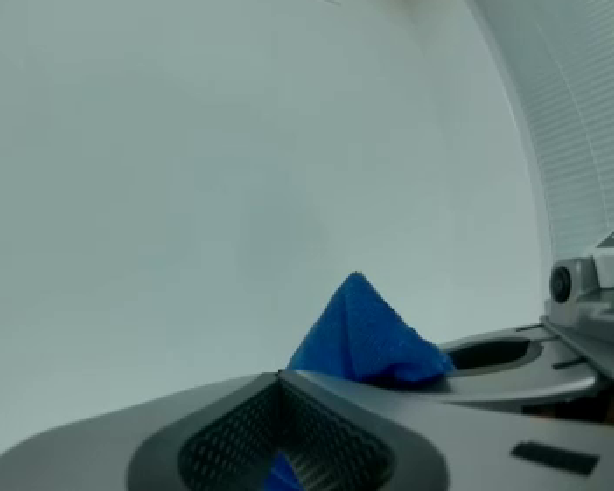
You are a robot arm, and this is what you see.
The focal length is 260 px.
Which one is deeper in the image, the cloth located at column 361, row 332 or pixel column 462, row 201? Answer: pixel column 462, row 201
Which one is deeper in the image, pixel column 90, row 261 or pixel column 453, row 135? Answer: pixel column 453, row 135
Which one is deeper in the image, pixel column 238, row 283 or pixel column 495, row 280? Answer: pixel column 495, row 280
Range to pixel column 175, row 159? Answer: around 44.6 cm
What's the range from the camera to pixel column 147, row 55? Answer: around 43.3 cm
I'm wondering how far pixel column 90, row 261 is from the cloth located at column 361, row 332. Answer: around 45.7 cm
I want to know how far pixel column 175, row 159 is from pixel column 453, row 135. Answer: around 90.1 cm
